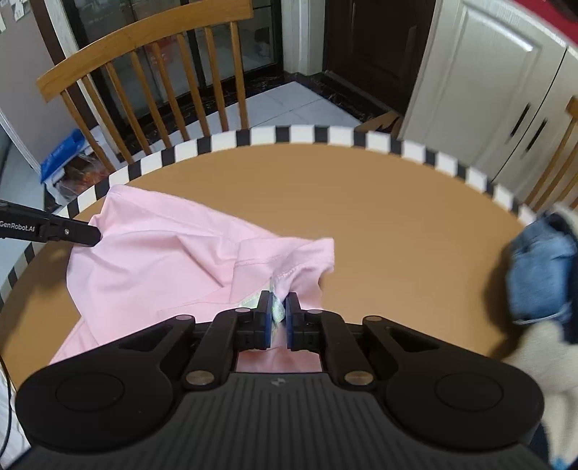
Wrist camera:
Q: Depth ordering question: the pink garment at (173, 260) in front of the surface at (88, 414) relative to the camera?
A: Nope
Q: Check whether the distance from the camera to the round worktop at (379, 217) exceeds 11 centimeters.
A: Yep
